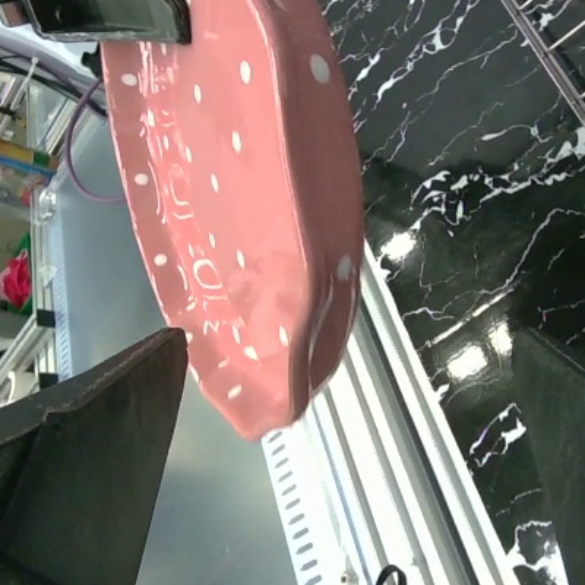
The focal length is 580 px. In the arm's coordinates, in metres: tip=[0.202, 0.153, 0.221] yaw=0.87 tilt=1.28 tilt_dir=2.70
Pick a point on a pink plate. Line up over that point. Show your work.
Pink plate: pixel (230, 122)
Where the gripper would land: (348, 342)
Offset right in the image: about -0.036 m
Offset up in the image: about 0.073 m
Image right, in the arm's axes = (cos(yaw), sin(yaw)) = (cos(0.87), sin(0.87)) = (0.645, 0.764)
Image up, in the arm's axes = (-sin(yaw), cos(yaw)) = (-0.764, 0.645)
Move = offset right * image right + offset up * image up = -0.036 * (0.645, 0.764) + 0.073 * (-0.764, 0.645) = (-0.079, 0.020) m
Goal = tip + move = (0.202, 0.153) + (-0.079, 0.020) = (0.123, 0.173) m
Length of the move = sqrt((-0.079)^2 + 0.020^2) = 0.081 m
Lined up already (within 0.02 m)? 0.081 >= 0.02, so no
